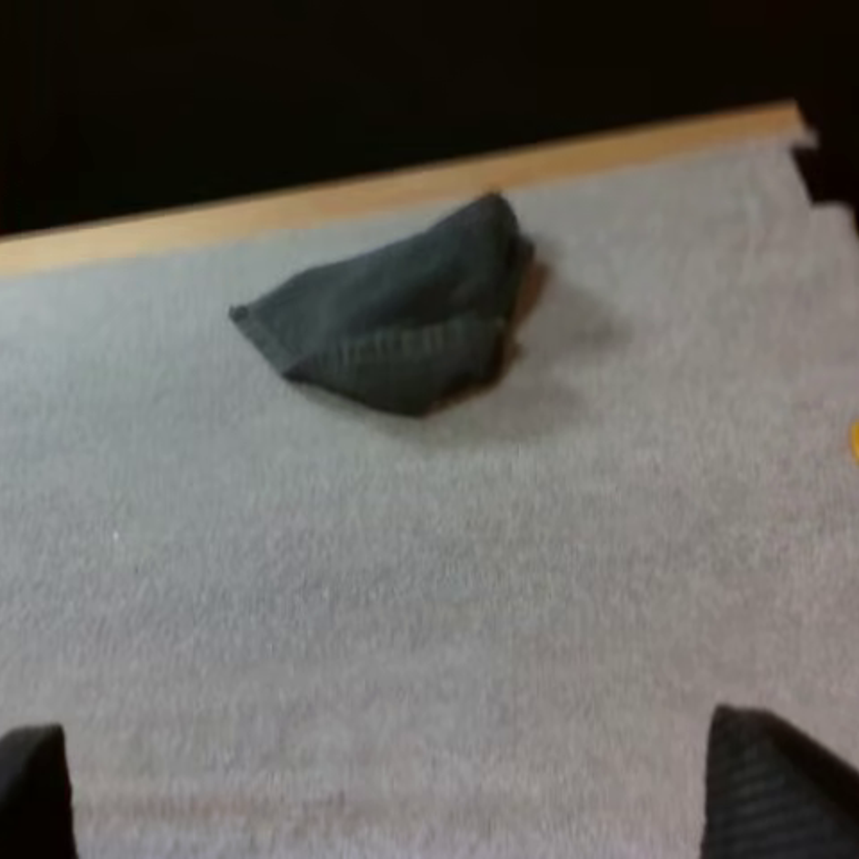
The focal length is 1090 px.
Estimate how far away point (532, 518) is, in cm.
50.1
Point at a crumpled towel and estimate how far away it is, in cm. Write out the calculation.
Position in the image: (398, 323)
Endpoints: (281, 376), (521, 276)
Span in pixels = sqrt((521 - 281)^2 + (376 - 276)^2) = 260 px
Actual span: about 14.7 cm
Depth = focal length * actual span / span in pixels = 1090 * 14.7 / 260 = 61.6 cm
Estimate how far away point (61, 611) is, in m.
0.548
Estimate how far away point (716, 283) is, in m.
0.584
